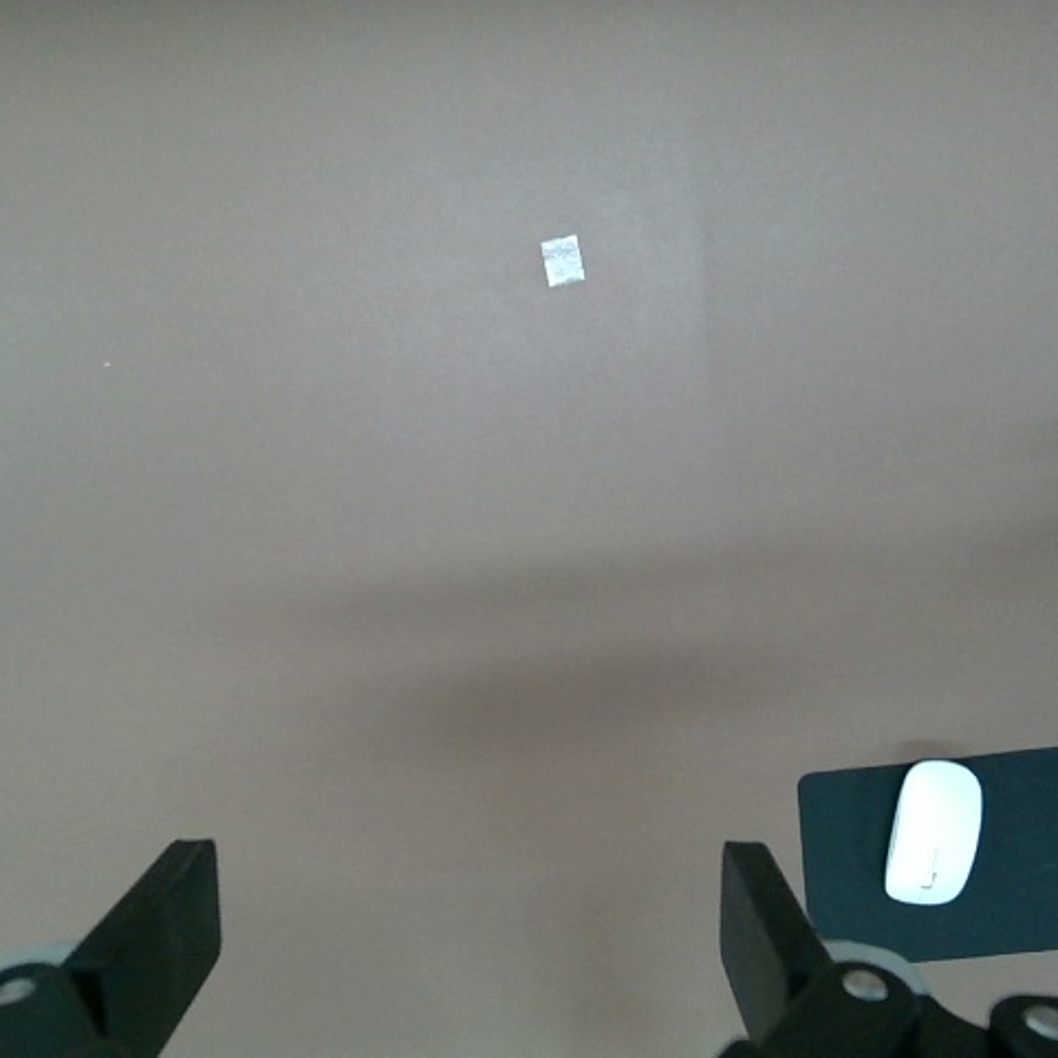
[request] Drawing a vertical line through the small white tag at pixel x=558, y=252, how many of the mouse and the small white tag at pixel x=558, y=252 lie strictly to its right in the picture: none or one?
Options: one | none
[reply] one
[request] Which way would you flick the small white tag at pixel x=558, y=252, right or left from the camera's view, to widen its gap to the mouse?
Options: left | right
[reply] left
